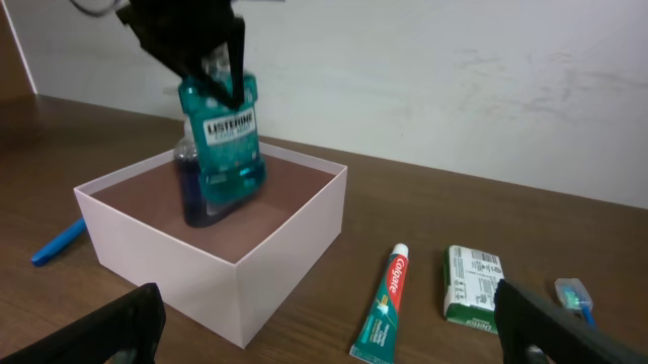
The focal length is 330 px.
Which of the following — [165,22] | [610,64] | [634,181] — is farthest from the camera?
[634,181]

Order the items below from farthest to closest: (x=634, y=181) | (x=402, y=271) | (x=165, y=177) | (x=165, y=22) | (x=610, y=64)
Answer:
1. (x=634, y=181)
2. (x=610, y=64)
3. (x=165, y=177)
4. (x=402, y=271)
5. (x=165, y=22)

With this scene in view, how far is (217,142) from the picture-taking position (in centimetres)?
32.9

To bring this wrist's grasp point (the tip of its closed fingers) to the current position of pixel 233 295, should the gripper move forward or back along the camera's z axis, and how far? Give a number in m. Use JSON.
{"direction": "forward", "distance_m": 0.135}

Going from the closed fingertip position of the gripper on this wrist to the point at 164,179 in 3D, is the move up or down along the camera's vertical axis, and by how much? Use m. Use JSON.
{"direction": "up", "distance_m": 0.036}

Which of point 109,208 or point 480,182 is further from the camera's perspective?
point 480,182

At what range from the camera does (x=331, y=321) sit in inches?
11.72

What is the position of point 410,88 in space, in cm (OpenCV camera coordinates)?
(15.4, -15.9, 56.3)

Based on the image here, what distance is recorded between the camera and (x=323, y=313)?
304 mm

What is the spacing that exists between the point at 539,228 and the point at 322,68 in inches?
16.91

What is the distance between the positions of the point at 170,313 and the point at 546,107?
1.903 ft

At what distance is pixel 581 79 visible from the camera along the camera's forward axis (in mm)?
476

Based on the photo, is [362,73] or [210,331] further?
[362,73]

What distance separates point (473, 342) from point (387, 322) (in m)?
0.079

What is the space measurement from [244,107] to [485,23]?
1.284ft

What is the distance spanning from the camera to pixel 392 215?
45.9 centimetres

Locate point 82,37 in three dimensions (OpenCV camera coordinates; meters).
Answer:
(-0.551, -0.331, 0.751)

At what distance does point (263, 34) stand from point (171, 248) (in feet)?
1.584

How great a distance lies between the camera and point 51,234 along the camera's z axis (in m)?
0.380

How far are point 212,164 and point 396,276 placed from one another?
218mm

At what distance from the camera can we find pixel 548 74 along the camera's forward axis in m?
0.487

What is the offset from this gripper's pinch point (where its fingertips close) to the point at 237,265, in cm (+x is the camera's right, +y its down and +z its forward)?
(-5.5, 2.1, 12.1)

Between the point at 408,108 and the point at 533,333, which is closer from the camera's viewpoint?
the point at 533,333

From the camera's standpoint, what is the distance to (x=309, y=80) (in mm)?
617

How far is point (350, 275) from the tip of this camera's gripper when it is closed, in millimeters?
266

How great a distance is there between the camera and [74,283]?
1.040ft

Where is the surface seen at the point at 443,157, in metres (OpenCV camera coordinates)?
(0.223, -0.043, 0.594)
